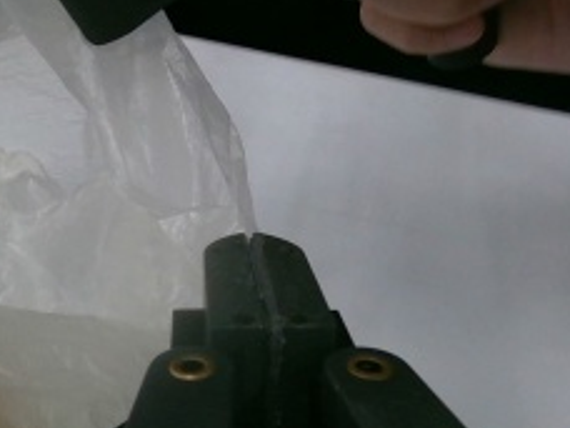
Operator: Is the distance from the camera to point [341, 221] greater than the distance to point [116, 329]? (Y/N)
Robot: Y.
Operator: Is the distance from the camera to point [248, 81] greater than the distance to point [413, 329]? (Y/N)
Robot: Y.
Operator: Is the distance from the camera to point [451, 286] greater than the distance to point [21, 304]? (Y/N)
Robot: Y.
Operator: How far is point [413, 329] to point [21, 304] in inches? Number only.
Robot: 7.5
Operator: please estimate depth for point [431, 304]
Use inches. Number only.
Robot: 10.9
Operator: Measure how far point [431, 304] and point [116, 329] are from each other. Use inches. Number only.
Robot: 6.0
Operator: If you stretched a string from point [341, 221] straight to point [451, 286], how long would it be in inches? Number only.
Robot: 2.6
